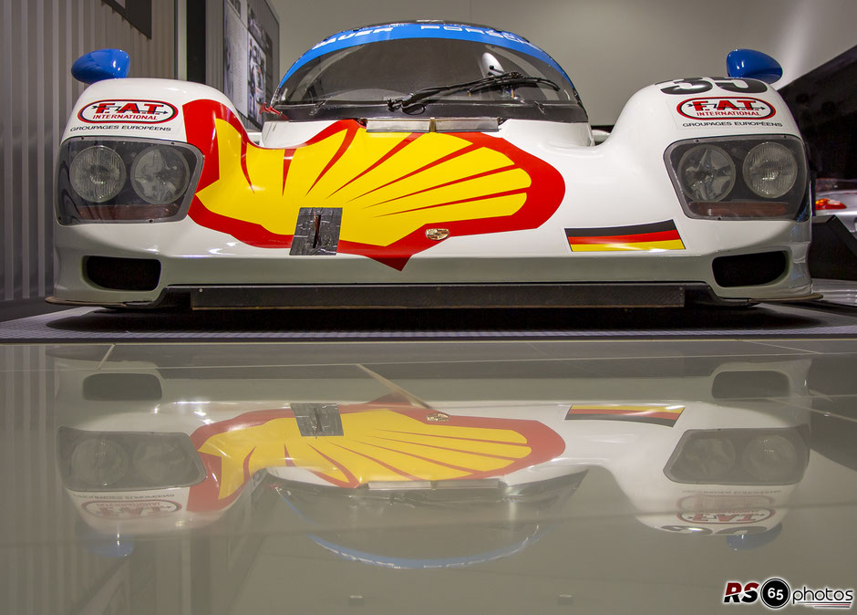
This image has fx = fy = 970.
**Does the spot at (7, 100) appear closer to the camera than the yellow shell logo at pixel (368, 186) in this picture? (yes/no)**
No

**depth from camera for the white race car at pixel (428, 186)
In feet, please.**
In camera coordinates, the white race car at pixel (428, 186) has a depth of 8.2ft.

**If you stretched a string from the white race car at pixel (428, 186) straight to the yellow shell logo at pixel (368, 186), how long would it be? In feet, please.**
The 3D distance between the white race car at pixel (428, 186) and the yellow shell logo at pixel (368, 186) comes to 0.5ft.

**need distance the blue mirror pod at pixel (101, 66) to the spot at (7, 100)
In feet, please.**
A string stretched from the blue mirror pod at pixel (101, 66) to the spot at (7, 100) would measure 2.7ft.

